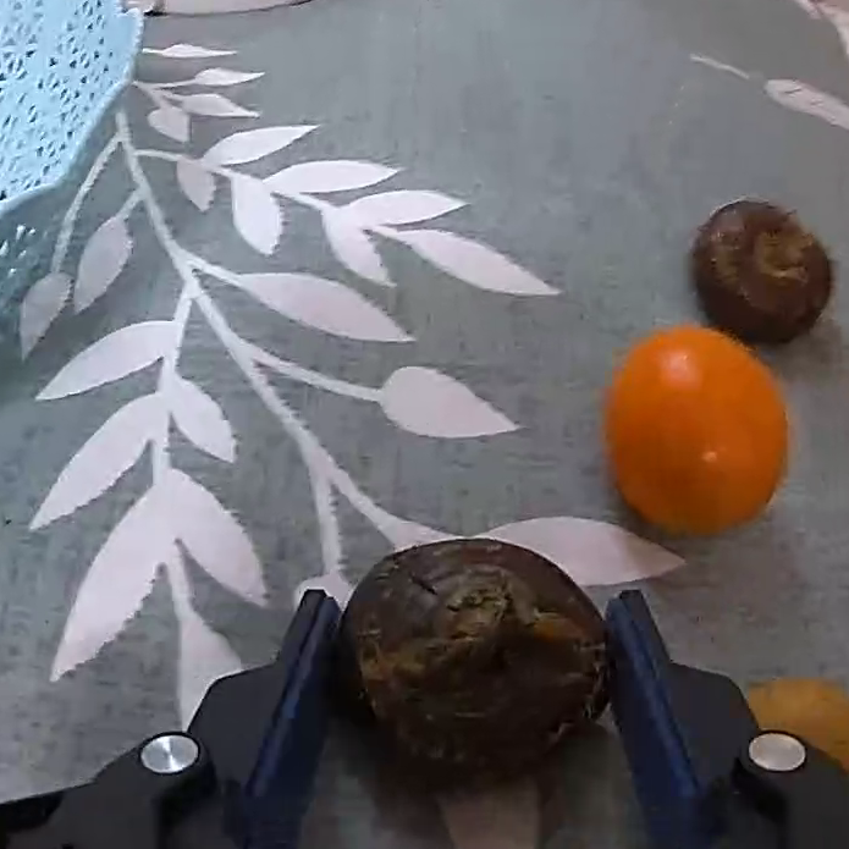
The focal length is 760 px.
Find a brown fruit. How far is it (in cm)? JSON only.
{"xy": [473, 657], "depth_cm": 10.3}
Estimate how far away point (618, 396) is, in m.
0.144
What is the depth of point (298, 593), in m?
0.131
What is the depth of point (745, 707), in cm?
8.8
